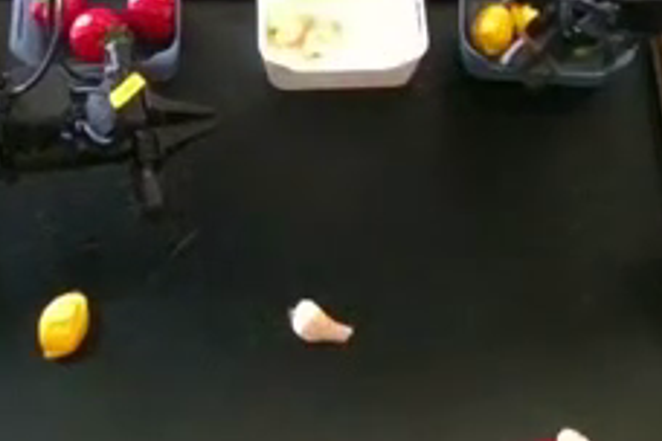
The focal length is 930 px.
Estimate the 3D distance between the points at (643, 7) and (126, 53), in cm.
49.0
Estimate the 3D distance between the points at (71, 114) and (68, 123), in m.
0.009
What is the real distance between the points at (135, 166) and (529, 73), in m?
0.431
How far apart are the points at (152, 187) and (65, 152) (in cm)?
9.3
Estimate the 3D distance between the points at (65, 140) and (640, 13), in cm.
54.0
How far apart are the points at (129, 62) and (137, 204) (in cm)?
14.7
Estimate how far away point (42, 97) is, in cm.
81.9
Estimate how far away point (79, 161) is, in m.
0.901
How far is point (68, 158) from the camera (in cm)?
89.3
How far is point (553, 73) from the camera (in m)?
0.998
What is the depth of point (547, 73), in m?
0.997
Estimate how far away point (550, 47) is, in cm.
100.0
